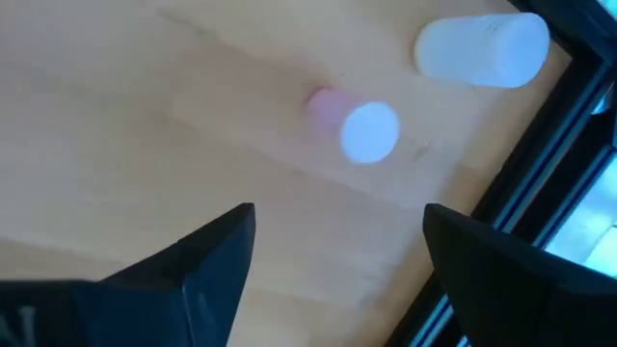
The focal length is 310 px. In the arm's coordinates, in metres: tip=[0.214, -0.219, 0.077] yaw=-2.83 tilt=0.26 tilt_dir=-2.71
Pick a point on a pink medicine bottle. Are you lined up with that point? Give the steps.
Pink medicine bottle: at (359, 127)
Spot straight below the gripper: (286, 154)
Gap right in the picture ≈ 0.023 m
Gap up in the picture ≈ 0.026 m
Picture right, in the arm's axes = (cos(yaw), sin(yaw)) = (cos(-2.83), sin(-2.83)) = (-0.952, -0.307)
Picture up, in the arm's axes = (-sin(yaw), cos(yaw)) = (0.307, -0.952)
Move = gap right × picture right + gap up × picture up = 0.023 × (-0.952, -0.307) + 0.026 × (0.307, -0.952) = (-0.014, -0.032) m
Target = tip + move = (0.214, -0.219) + (-0.014, -0.032) = (0.200, -0.251) m
Length of the move = √((-0.014)² + (-0.032)²) = 0.035 m
Lined up (within 0.02 m)? 0.035 ≥ 0.02, so no
